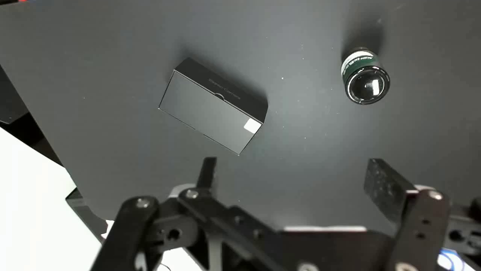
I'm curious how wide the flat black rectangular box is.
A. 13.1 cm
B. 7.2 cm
A
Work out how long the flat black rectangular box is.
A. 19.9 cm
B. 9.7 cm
A
